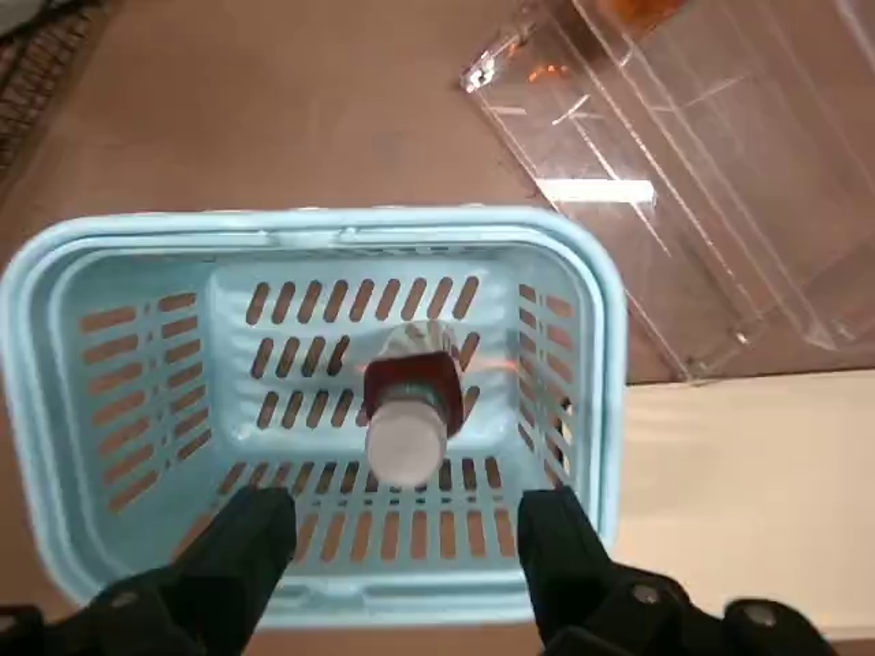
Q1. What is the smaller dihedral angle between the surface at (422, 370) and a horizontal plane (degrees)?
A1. 66

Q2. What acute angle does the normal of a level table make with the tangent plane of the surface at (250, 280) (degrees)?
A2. 85

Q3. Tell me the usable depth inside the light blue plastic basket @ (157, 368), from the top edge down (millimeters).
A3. 179

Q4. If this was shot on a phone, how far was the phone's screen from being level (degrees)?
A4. 10

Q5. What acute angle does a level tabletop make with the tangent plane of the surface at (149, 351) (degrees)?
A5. 85

